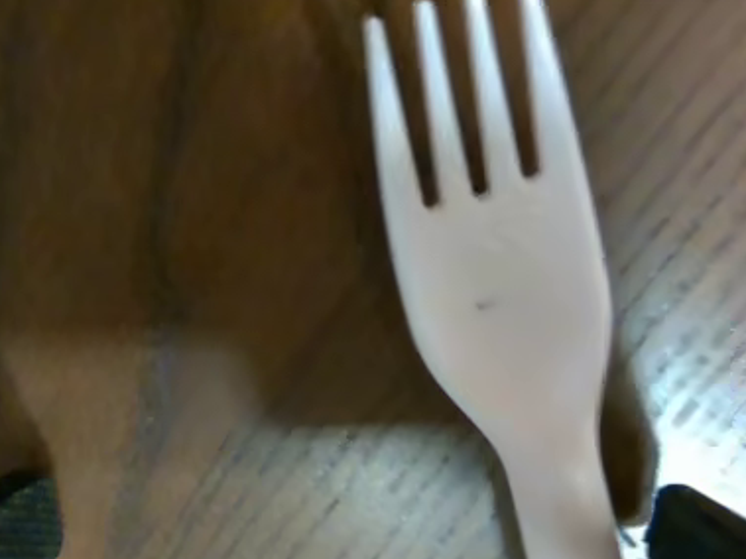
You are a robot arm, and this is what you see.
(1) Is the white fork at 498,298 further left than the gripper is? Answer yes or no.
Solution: no
